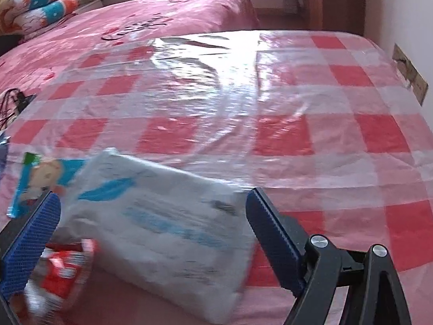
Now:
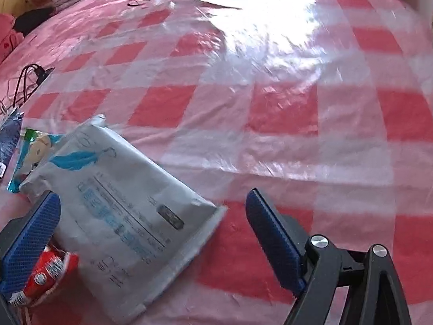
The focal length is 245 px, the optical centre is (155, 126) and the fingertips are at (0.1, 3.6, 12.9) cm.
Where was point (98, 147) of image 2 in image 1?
[131, 173]
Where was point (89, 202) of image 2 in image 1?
[145, 223]
